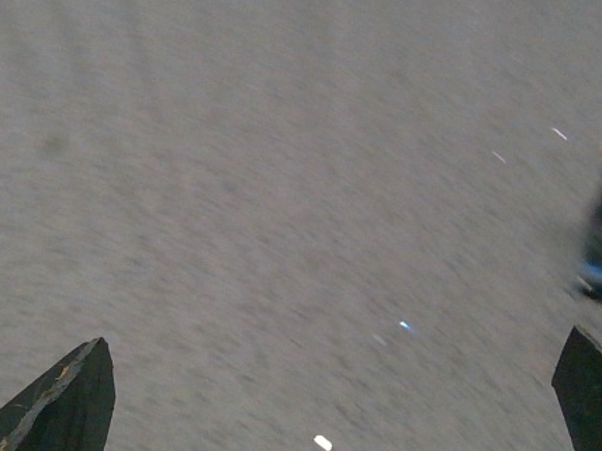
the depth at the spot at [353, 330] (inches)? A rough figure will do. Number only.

11

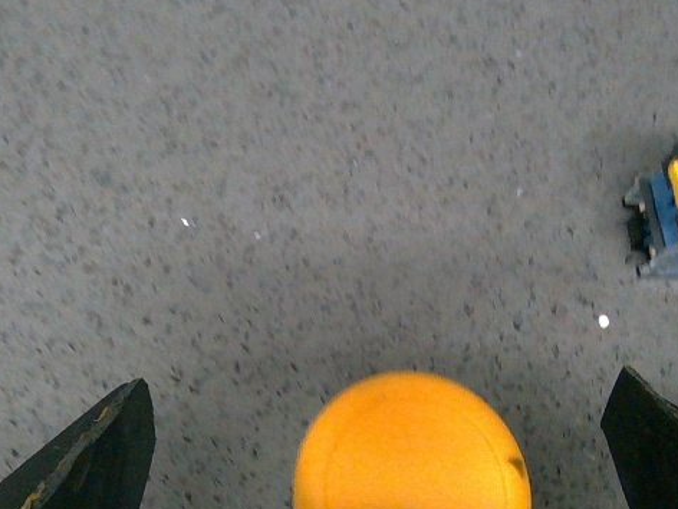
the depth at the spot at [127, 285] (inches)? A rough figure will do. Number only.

7

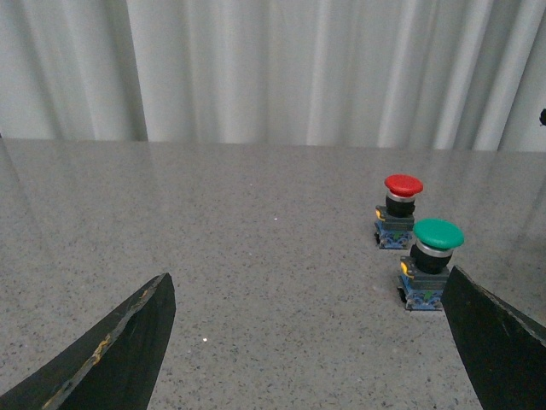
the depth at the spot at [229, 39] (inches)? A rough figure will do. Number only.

23

